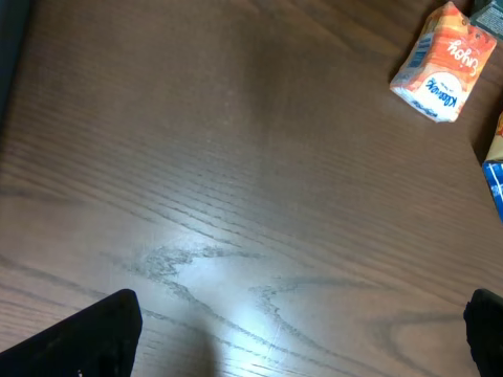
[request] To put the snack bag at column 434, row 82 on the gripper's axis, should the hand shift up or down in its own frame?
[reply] Go up.
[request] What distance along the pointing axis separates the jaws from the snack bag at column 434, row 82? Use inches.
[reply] The snack bag at column 434, row 82 is 7.3 inches ahead.
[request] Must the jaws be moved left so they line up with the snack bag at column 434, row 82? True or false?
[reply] false
